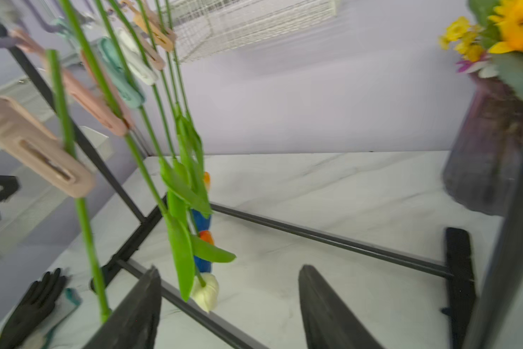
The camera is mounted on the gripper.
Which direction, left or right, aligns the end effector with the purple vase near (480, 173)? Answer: I'd say right.
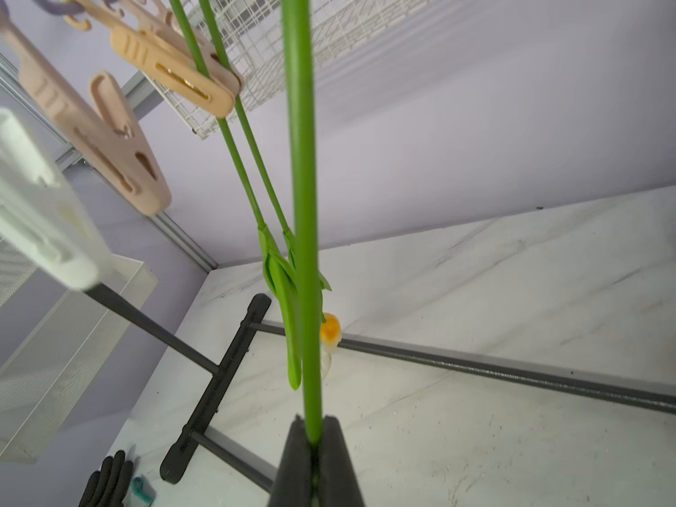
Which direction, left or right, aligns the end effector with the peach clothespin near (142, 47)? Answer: I'd say left.
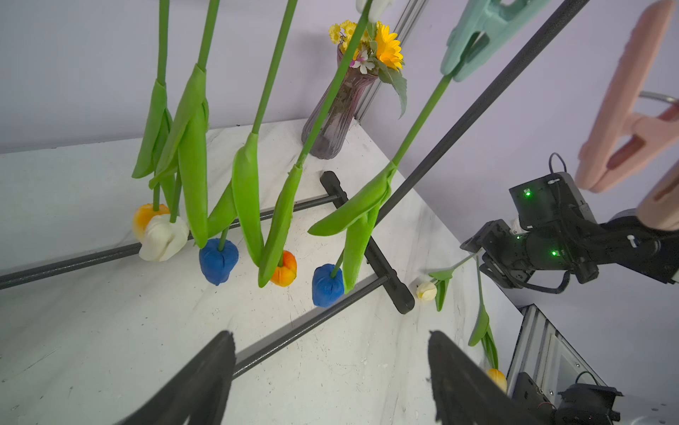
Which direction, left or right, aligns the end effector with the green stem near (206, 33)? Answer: I'd say left.
